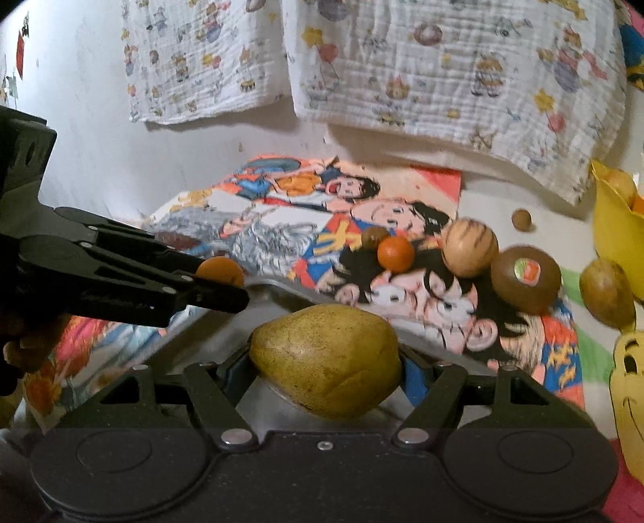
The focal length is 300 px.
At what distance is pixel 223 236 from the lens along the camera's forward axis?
33.8cm

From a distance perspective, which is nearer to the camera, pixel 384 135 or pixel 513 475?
pixel 513 475

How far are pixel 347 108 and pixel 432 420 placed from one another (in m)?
0.391

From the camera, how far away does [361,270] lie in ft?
0.911

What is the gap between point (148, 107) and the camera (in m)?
0.551

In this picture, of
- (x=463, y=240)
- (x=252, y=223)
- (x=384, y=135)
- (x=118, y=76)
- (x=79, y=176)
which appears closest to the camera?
(x=463, y=240)

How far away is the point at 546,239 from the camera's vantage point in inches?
11.74

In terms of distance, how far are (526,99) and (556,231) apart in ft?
0.571

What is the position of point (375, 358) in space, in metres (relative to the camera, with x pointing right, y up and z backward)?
(0.019, -0.031, -0.113)

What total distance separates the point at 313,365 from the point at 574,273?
0.309 meters

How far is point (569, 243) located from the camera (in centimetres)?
28.6

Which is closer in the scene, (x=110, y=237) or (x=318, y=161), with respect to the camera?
(x=110, y=237)

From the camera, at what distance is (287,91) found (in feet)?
1.371

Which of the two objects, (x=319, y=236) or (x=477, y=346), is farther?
(x=319, y=236)

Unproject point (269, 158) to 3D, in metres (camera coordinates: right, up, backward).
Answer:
(-0.103, 0.216, -0.509)

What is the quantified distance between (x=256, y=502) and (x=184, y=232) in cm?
35.7

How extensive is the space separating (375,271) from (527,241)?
7.81 inches

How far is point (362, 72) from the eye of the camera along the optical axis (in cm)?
32.7

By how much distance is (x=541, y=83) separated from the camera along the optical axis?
0.768 feet

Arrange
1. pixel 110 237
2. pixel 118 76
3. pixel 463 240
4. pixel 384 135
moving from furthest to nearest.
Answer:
pixel 118 76
pixel 384 135
pixel 463 240
pixel 110 237

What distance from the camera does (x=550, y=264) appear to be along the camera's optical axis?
0.194 m

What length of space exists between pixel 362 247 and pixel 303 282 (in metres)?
0.076

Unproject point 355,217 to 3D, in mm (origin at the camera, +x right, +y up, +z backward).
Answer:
(35, 72, -355)
